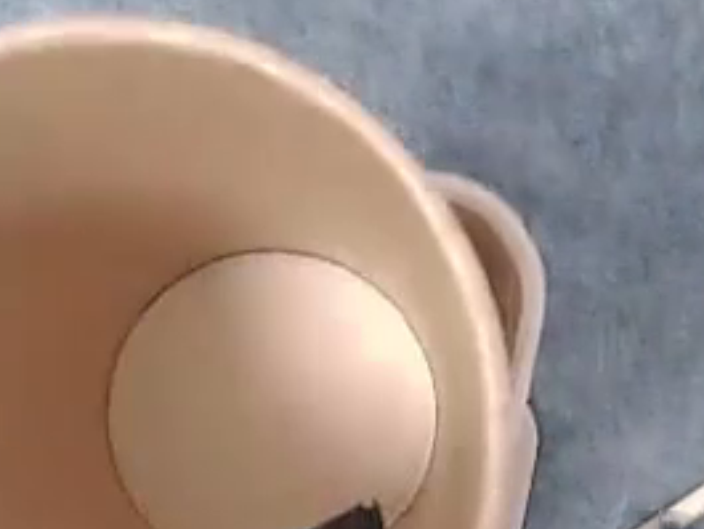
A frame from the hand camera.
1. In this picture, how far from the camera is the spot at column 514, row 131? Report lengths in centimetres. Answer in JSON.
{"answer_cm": 33.6}
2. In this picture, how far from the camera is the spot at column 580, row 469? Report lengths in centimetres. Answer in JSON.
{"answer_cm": 30.9}
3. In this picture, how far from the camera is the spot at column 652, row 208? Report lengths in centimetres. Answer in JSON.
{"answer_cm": 32.3}
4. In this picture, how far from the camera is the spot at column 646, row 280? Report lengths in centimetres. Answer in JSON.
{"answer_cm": 31.8}
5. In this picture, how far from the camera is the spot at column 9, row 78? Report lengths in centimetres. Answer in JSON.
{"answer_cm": 14.5}
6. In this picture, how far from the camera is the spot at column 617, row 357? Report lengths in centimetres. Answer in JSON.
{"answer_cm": 31.5}
